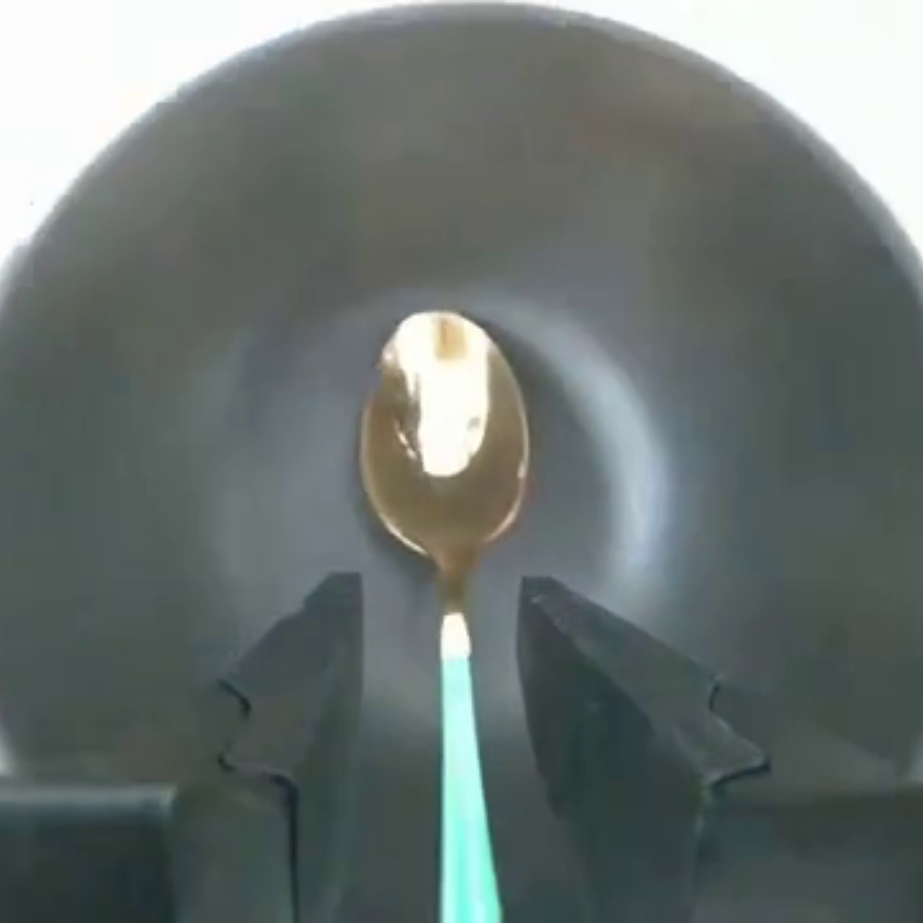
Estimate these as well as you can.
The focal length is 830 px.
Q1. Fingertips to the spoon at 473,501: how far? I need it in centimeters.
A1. 4.7

